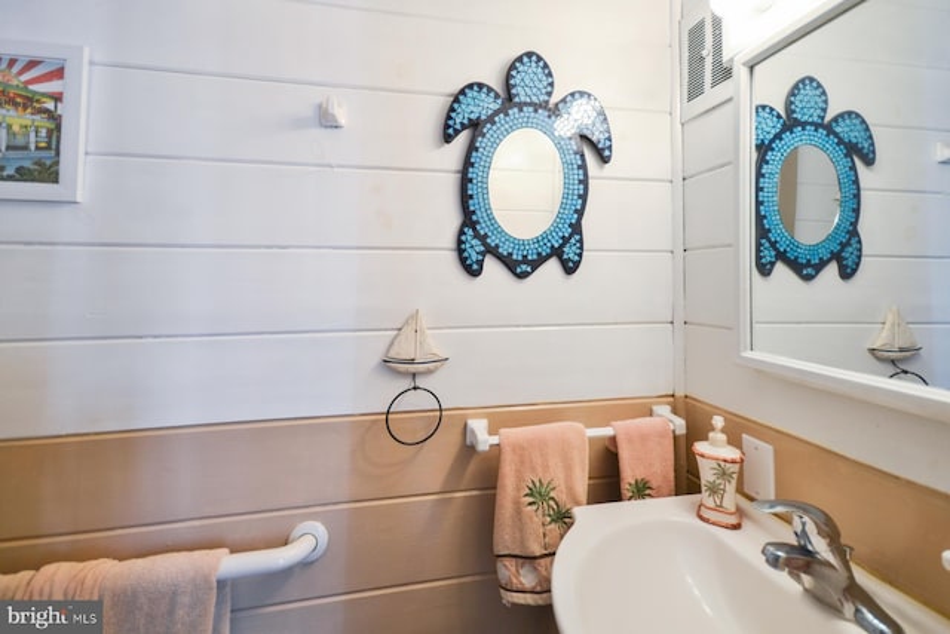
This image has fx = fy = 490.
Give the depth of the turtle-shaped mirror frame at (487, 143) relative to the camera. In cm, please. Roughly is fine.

From the viewpoint of this photo, the turtle-shaped mirror frame at (487, 143) is 98 cm away.

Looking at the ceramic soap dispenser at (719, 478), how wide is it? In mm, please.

The estimated width of the ceramic soap dispenser at (719, 478) is 69 mm.

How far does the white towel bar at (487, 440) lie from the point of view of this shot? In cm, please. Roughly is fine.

The camera sees the white towel bar at (487, 440) at a depth of 93 cm.

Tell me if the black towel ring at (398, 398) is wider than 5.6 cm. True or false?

true

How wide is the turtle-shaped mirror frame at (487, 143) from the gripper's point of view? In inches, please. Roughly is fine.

The turtle-shaped mirror frame at (487, 143) has a width of 13 in.

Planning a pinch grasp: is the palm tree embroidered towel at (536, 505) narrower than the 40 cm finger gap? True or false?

true

